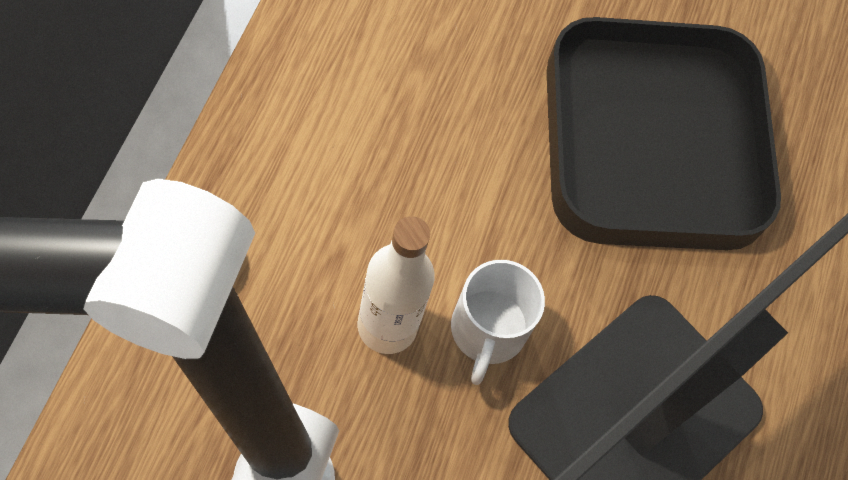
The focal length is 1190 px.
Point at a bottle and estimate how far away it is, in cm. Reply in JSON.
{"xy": [397, 289], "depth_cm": 102.1}
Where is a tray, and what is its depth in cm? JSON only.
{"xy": [660, 135], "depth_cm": 129.2}
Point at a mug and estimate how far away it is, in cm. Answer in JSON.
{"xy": [498, 310], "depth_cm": 119.0}
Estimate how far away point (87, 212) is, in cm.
203.4
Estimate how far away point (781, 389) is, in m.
1.196
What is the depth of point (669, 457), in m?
1.144
